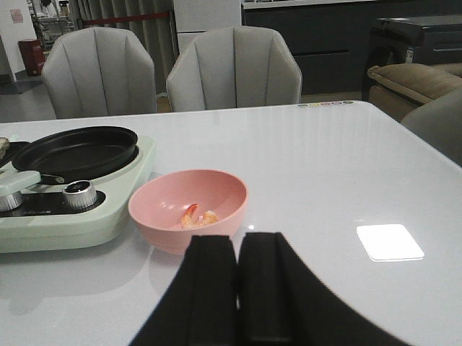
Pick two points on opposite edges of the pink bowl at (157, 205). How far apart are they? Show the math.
Actual size ≈ 12.8 cm
Edge pixels: (138, 227), (245, 187)
Apparent size = sqrt((245 - 138)^2 + (227 - 187)^2) = 114 px
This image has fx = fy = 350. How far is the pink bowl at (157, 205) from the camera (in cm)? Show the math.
Depth = focal length * actual size / apparent size = 350 * 12.8 / 114 = 39.3 cm
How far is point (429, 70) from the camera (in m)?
1.36
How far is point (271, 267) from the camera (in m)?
0.10
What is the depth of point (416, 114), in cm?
69.5
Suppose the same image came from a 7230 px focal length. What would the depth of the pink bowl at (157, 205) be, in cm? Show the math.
Depth = focal length * actual size / apparent size = 7230 * 12.8 / 114 = 811.8 cm
